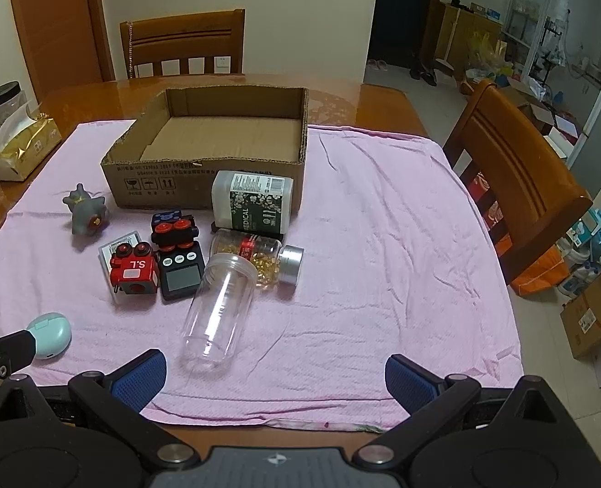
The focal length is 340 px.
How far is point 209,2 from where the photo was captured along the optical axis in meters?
1.714

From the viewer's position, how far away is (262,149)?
500 millimetres

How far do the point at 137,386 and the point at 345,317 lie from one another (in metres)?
0.261

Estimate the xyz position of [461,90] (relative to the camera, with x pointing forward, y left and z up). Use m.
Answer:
(3.047, -1.702, 1.645)

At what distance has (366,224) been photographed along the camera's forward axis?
0.430 metres

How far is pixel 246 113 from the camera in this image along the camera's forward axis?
569mm

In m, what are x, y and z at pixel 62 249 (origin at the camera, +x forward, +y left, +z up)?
(0.363, 0.306, 0.000)

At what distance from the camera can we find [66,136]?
0.546m

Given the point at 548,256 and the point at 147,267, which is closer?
the point at 147,267

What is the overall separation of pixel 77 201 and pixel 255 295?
0.877 feet

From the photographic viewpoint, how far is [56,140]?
0.519 metres

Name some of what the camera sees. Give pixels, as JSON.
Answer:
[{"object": "clear jar", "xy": [217, 311]}]

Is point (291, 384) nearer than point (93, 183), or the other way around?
point (291, 384)

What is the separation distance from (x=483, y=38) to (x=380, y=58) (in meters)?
1.215

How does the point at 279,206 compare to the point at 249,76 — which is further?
the point at 249,76

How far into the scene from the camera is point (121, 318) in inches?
12.27

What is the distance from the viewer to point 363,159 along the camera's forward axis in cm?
52.4

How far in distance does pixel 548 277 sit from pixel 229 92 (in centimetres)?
155.4
